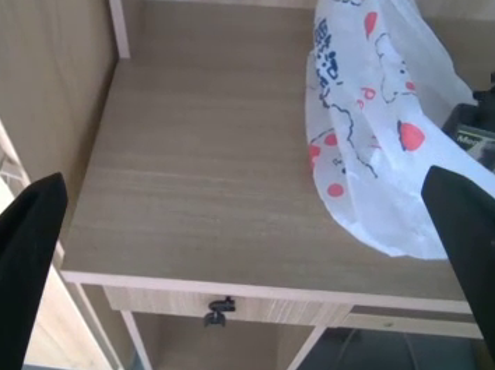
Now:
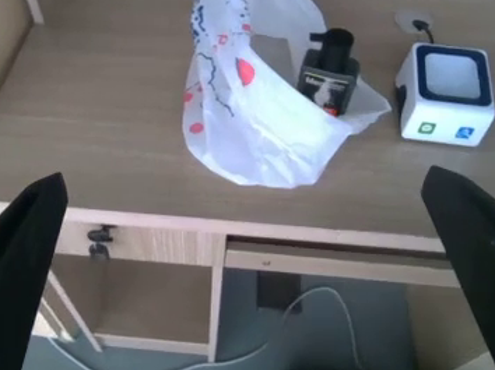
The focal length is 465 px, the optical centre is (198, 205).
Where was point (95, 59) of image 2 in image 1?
[194, 101]
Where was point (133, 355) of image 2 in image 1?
out of view
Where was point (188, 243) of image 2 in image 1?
[308, 310]
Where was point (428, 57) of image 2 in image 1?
out of view
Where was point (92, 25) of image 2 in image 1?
[183, 61]
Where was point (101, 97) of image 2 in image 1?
[208, 146]
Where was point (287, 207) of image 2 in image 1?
[435, 277]
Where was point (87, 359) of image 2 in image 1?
out of view
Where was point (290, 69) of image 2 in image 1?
hidden
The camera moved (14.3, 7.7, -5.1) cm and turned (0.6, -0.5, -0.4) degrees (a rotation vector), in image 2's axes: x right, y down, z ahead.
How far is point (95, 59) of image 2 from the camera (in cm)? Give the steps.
In image 1: (194, 101)
Lens distortion: small
With the camera's turn undone = (194, 101) rotated by (-0.6, 0.5, 0.4) degrees = (199, 106)
Shift in x = 199 - 95 = 104 px
Pixels from centre = 199 - 198 = 1 px
Depth = (focal length · move right - pixels from centre · move ahead) / shift = (465 · 14.3 - 1 · (-5.1)) / 104 = (6649.5 - (-5.1)) / 104 = 6654.6 / 104 = 64.0 cm
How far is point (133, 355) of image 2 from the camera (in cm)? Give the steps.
In image 1: out of view, so can't triangulate
Estimated depth ≈ 110.7 cm
